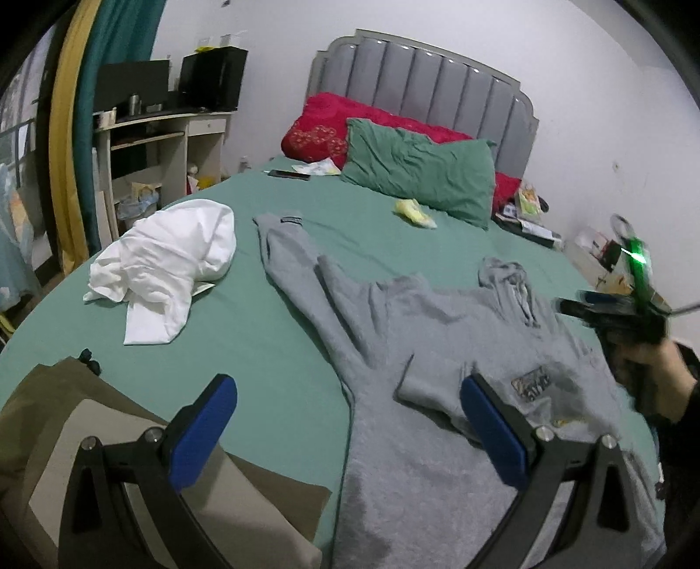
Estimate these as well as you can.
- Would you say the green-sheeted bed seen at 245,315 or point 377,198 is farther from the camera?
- Point 377,198 lies farther out.
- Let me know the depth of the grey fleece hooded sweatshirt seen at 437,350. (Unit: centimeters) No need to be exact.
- Approximately 35 centimeters.
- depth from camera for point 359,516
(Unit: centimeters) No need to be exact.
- About 17 centimeters from the camera.
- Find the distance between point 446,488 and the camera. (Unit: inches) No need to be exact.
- About 8 inches from the camera.
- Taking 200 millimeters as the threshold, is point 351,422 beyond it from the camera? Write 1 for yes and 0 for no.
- 1
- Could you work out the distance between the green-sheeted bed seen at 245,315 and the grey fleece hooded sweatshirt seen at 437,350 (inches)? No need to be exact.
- Somewhere around 10 inches.
